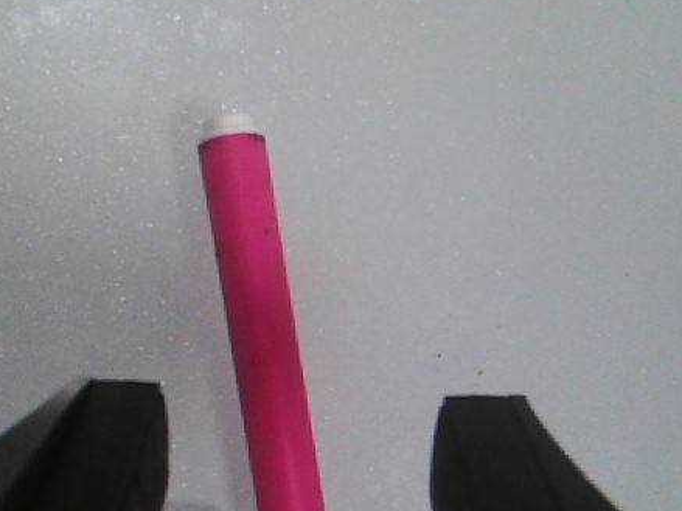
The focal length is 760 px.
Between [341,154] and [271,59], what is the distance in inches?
1.13

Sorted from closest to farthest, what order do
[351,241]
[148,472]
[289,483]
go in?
[148,472], [289,483], [351,241]

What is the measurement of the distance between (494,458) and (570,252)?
11.3cm

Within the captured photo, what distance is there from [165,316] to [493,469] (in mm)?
104

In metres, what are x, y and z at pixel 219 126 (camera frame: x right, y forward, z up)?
(-0.029, 0.183, 0.031)

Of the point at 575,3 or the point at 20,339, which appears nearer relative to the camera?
the point at 20,339

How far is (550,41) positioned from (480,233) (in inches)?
2.13

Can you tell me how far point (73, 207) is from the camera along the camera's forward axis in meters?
0.18

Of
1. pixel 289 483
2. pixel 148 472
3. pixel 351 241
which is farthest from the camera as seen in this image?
pixel 351 241

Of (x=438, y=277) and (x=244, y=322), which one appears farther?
(x=438, y=277)

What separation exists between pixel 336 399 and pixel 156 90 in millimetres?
86

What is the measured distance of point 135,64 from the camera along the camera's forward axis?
0.596ft

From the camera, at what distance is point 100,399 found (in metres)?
0.11

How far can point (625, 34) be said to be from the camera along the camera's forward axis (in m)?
0.21

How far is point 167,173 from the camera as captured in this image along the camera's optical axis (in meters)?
0.18

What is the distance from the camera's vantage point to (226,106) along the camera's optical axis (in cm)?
18.5

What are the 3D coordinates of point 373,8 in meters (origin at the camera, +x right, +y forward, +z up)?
(0.008, 0.194, 0.062)

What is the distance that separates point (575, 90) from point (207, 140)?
0.321 feet

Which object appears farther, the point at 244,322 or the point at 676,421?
the point at 676,421

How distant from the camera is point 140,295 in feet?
0.58

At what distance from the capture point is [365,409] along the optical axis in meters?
0.19

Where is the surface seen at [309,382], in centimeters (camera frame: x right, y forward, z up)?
(-0.8, 18.4, -3.1)

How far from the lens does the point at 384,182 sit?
19.1cm
